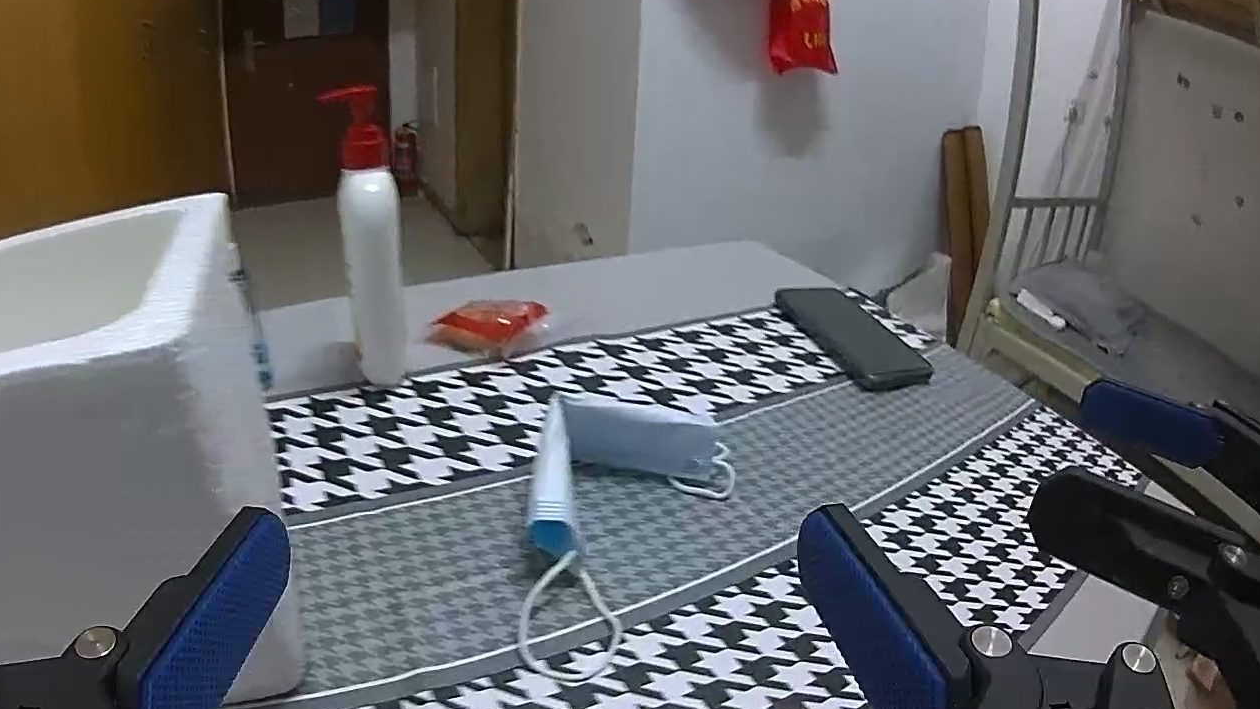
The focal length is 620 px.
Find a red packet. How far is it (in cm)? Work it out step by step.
Position in the image: (492, 325)
Endpoints: (429, 328), (542, 328)
Apparent size = 542 - 429 = 113 px
True size ≈ 8.8 cm
Depth = focal length * true size / apparent size = 620 * 8.8 / 113 = 48.3 cm
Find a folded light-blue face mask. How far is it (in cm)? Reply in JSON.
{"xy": [597, 445], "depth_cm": 33.1}
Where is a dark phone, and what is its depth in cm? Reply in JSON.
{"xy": [852, 335], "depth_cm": 47.2}
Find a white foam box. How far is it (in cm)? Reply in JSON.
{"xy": [37, 415], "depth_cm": 12.2}
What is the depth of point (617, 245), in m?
1.59
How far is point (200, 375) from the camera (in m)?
0.15
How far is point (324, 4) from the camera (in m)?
3.17
